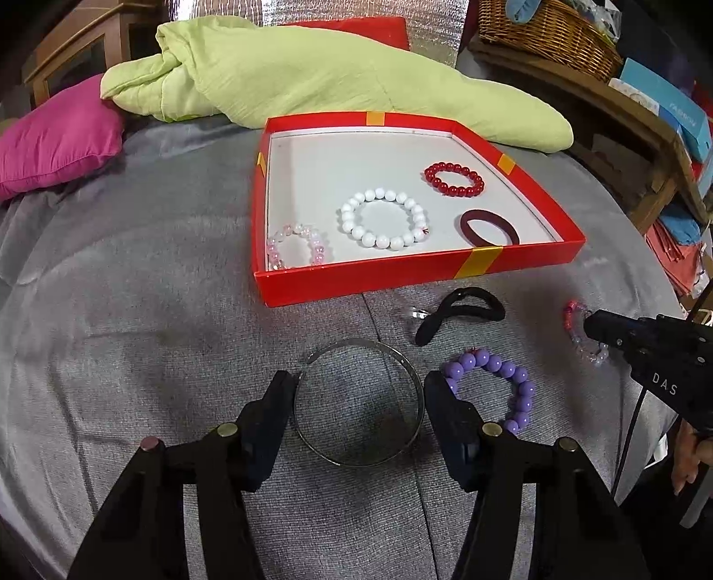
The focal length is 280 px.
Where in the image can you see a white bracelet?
[384,218]

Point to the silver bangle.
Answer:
(359, 404)

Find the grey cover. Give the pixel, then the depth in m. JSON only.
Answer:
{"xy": [132, 334], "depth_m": 0.133}

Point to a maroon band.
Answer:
(489,228)

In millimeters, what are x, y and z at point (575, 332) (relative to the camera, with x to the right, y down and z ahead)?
(165, 29, 157)

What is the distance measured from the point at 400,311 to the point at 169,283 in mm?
157

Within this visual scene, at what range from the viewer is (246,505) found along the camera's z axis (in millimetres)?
90

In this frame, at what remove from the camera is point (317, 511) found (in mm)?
93

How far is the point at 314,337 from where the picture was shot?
146mm

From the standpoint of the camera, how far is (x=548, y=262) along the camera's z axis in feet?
0.630

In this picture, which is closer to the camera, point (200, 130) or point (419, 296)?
point (419, 296)

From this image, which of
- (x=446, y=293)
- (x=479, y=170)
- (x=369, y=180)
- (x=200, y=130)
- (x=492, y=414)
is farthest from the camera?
(x=200, y=130)

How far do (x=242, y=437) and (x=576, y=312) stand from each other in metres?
0.234

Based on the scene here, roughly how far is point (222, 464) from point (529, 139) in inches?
23.15

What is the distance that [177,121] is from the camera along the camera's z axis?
0.312 meters

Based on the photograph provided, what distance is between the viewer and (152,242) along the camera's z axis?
0.607 feet

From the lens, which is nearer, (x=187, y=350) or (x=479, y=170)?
(x=187, y=350)

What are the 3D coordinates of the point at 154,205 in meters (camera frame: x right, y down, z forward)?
(-0.209, -0.091, 0.221)

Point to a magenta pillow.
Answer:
(56,141)

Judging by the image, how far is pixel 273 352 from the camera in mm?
138

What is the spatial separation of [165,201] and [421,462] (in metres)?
0.310

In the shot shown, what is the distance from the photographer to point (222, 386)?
0.123m

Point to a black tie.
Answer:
[460,312]
